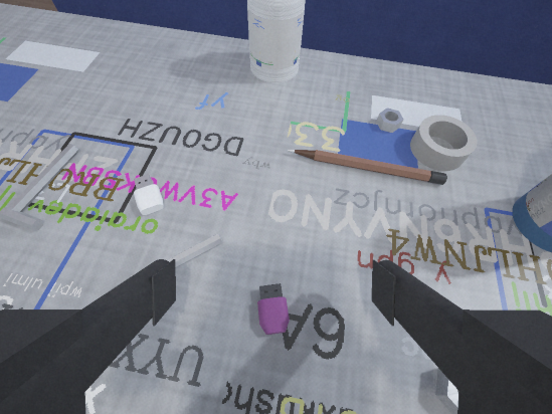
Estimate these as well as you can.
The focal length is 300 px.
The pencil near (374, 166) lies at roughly 9.7 inches from the camera.
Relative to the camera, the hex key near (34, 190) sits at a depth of 9.0 inches.
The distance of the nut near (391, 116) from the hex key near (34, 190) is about 11.9 inches.
